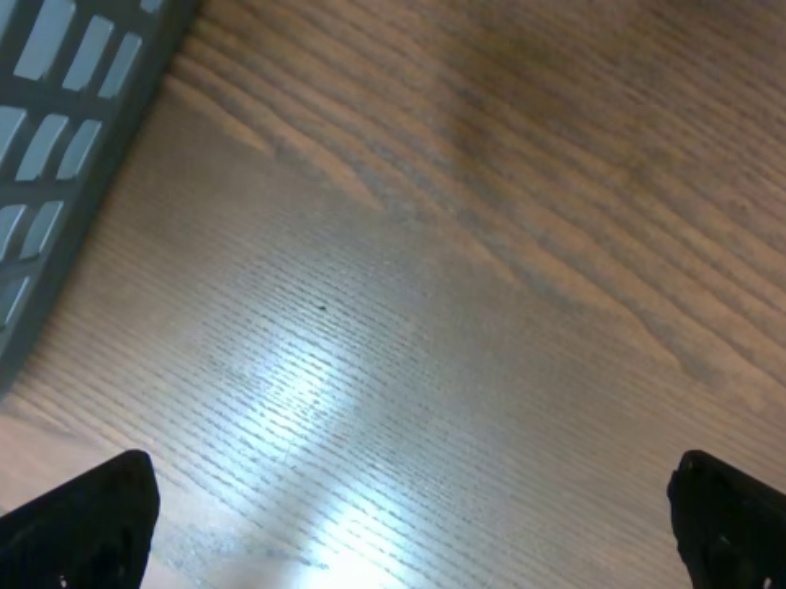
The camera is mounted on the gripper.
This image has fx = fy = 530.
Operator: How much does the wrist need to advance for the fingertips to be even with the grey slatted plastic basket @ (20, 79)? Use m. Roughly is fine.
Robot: around 0.10 m
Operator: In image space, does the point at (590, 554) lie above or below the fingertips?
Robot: below
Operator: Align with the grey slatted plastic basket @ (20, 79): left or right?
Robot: left
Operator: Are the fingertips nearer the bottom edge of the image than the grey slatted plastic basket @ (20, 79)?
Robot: yes
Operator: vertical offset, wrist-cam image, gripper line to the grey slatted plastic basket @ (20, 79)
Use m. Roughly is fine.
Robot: up by 0.06 m
